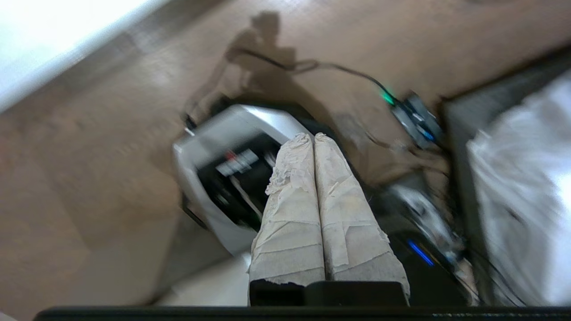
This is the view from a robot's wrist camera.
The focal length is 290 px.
[request] How far away from the viewer does pixel (499, 294) sit?
[reply] Depth: 113.0 centimetres.
[request] Distance from pixel (250, 219) to pixel (499, 294)?
[reply] 103.9 centimetres or so.
[request] Determine whether pixel (184, 151) or pixel (408, 184) is closer to the camera.
[reply] Should be pixel (184, 151).
[request] Check whether pixel (242, 224) lies at a greater depth than pixel (439, 206).
[reply] No
[request] what is distance of pixel (292, 120) to the camera
[reply] 84.8 centimetres, roughly.
[request] Estimate depth: pixel (250, 219).
[reply] Somewhere near 96.1 centimetres.
[request] In the actual world, pixel (292, 120) is how far from pixel (242, 224)?
[reply] That's roughly 39.5 centimetres.
[request] dist pixel (184, 151) to pixel (439, 206)?
[reply] Just about 99.8 centimetres.
